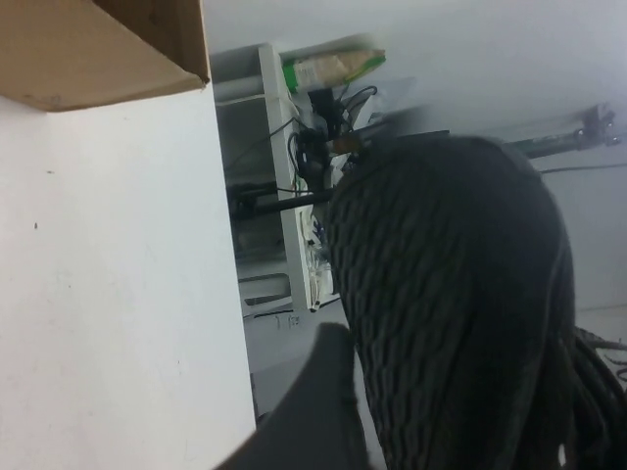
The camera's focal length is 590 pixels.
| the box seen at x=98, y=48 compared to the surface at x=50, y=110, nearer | box seen at x=98, y=48 |
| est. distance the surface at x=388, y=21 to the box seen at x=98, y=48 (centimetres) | 107 |
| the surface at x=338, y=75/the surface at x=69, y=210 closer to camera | surface at x=69, y=210 |
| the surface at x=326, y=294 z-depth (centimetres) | 148 |
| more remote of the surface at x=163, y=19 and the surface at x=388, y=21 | surface at x=388, y=21 |
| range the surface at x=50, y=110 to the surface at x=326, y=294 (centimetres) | 109 |
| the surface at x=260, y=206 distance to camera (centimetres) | 105 |
